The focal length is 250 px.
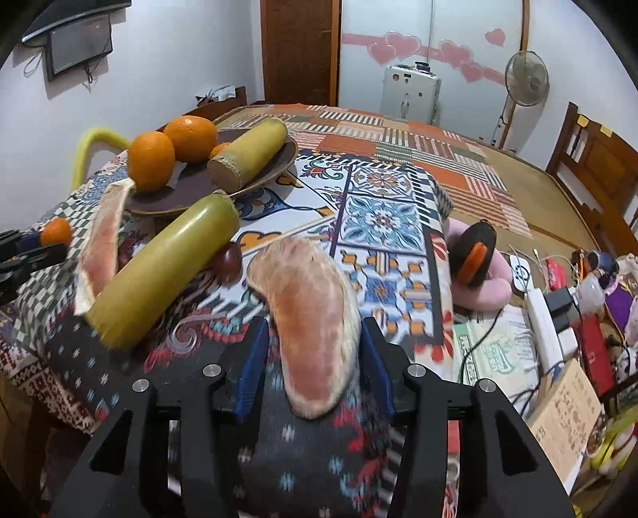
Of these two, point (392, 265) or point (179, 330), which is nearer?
point (179, 330)

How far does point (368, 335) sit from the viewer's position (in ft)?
0.32

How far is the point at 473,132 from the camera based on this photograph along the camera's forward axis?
149.3cm

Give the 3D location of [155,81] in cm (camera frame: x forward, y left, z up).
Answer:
(103.0, 102.4, 120.5)

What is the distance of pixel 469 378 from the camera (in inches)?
9.80

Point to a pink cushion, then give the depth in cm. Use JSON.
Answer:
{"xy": [487, 287], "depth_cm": 31.3}

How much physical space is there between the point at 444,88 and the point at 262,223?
2063 millimetres

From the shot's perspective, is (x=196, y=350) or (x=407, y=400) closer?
(x=407, y=400)

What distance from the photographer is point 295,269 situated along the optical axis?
0.12 metres

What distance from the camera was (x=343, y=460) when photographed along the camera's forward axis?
82mm

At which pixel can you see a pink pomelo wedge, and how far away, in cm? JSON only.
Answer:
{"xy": [311, 315], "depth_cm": 10.7}

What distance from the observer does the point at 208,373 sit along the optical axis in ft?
0.24

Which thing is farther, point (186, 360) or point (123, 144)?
point (123, 144)

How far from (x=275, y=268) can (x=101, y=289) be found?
0.11m

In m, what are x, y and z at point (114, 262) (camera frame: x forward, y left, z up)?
(0.123, 0.129, 0.001)

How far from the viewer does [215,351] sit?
0.12 metres

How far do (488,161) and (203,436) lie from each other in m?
1.17

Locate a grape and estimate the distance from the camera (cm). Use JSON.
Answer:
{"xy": [229, 261], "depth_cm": 14.7}

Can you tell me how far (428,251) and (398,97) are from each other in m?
1.65

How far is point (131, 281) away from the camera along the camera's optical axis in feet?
0.33
